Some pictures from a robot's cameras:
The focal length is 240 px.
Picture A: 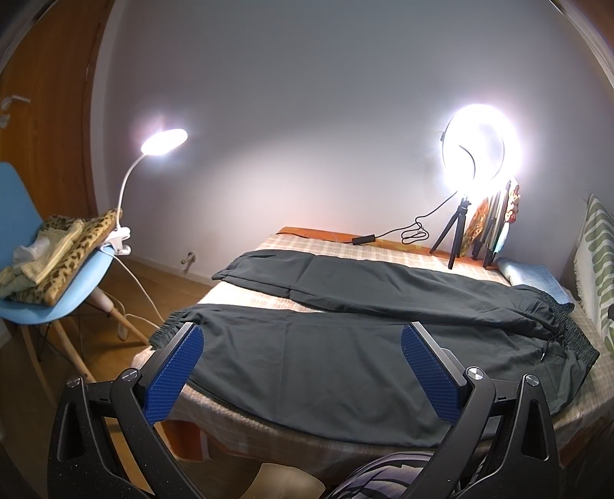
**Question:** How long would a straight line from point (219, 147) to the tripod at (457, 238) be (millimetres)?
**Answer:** 839

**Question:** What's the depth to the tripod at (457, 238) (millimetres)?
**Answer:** 572

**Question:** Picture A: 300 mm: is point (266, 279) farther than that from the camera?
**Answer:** Yep

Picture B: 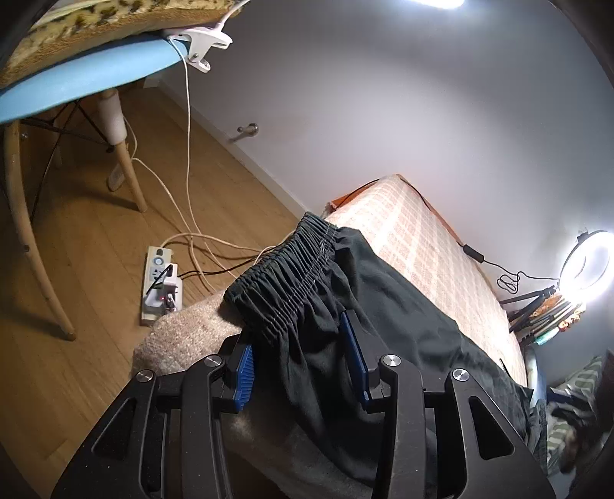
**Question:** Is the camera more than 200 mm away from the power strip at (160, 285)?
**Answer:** Yep

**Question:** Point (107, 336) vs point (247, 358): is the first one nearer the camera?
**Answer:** Nope

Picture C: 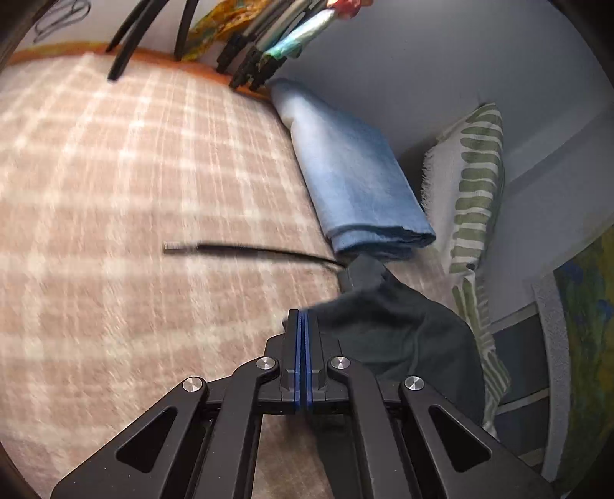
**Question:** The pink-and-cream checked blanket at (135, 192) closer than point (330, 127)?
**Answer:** Yep

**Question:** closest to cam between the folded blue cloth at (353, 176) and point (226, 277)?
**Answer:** point (226, 277)

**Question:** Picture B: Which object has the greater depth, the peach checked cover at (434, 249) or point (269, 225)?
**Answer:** point (269, 225)

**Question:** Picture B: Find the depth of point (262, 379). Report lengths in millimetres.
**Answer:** 94

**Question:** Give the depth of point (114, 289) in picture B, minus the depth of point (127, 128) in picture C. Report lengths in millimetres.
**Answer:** 240

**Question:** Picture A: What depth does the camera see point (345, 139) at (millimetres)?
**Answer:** 639

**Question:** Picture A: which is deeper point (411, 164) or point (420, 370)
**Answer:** point (411, 164)

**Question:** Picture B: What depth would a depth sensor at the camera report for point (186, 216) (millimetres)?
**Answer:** 559

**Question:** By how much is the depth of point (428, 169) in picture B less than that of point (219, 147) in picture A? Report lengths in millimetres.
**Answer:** 229

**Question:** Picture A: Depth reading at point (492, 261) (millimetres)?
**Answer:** 606

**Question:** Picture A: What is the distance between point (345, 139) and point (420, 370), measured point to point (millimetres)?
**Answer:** 684

